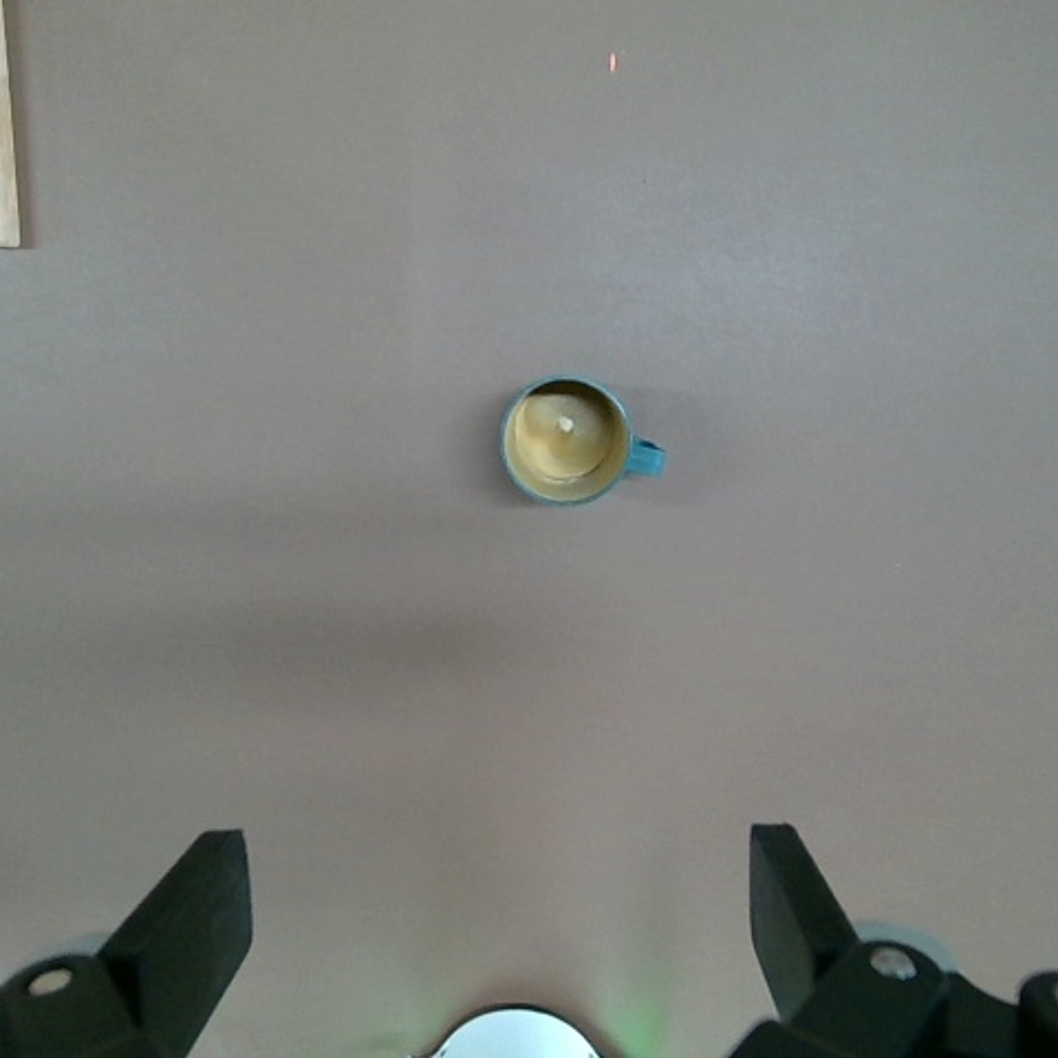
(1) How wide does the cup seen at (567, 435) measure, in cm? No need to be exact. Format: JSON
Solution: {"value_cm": 9}
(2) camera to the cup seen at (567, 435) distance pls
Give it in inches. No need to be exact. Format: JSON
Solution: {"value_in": 25}
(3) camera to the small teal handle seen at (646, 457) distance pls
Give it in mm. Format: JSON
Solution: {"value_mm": 620}
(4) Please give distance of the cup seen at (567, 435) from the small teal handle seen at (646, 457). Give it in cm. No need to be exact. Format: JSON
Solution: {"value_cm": 6}
